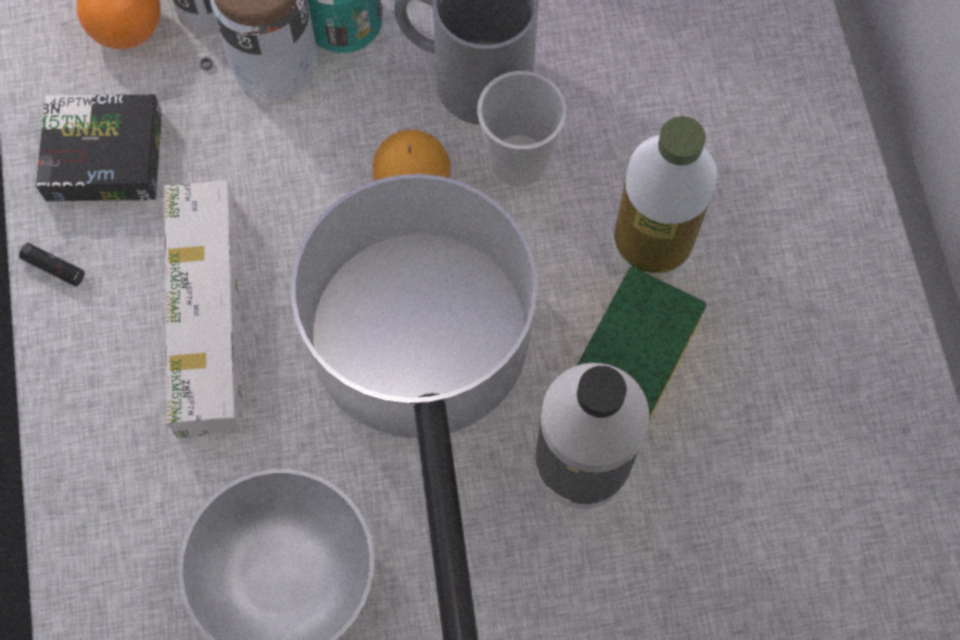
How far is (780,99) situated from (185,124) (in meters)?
0.477

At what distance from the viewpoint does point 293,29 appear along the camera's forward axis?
1.054m

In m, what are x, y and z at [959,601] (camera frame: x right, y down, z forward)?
(0.337, 0.198, 0.992)

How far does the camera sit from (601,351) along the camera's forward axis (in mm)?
1016

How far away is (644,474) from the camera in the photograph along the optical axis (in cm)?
102.4

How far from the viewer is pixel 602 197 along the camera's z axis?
1.104 metres

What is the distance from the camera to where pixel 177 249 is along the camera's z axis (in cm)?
104.5

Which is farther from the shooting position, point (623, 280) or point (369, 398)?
point (623, 280)

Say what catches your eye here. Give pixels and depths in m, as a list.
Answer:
- battery (52,264): 1.067 m
- bowl (276,560): 0.997 m

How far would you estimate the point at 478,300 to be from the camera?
3.504 feet

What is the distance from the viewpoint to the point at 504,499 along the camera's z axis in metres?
1.018

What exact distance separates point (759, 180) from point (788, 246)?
0.059 m

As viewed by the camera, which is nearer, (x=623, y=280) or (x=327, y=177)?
(x=623, y=280)

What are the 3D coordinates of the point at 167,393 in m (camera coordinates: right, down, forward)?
(-0.222, 0.052, 1.005)

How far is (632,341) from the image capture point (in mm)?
1019

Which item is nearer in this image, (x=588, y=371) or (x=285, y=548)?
(x=588, y=371)

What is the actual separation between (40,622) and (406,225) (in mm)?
388

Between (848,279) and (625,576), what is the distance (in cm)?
28.9
